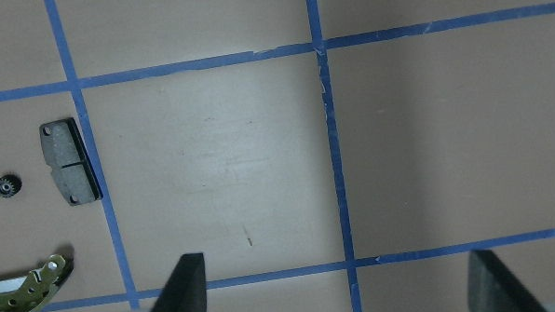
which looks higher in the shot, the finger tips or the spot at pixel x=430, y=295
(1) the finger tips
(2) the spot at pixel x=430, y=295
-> (1)
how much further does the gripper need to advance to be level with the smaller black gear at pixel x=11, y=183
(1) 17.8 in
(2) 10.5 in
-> (2)
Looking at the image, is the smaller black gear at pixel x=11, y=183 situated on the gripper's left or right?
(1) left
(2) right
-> (1)
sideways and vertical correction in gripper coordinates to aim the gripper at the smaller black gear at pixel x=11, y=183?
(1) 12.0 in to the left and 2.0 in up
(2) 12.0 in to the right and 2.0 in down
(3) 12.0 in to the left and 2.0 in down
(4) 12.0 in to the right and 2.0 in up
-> (3)
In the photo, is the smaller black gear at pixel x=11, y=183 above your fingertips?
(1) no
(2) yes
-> (2)
